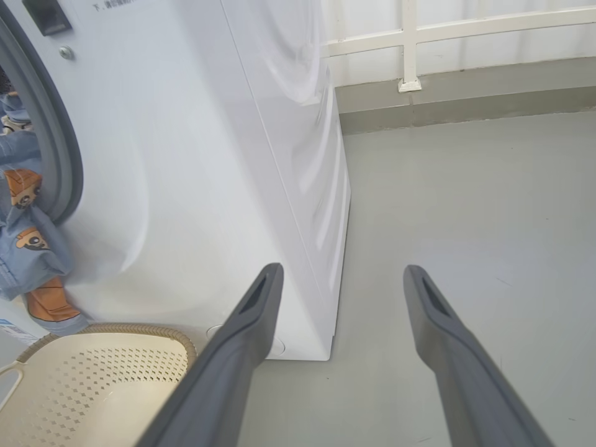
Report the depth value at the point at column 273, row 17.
241 millimeters.
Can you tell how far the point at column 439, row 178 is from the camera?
599 millimeters.
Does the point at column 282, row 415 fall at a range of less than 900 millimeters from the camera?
Yep.
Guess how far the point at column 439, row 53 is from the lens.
813 millimeters.
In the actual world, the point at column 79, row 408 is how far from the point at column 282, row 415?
309 millimeters.
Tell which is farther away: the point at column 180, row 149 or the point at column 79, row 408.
The point at column 79, row 408.
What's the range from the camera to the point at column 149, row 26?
148 millimeters.
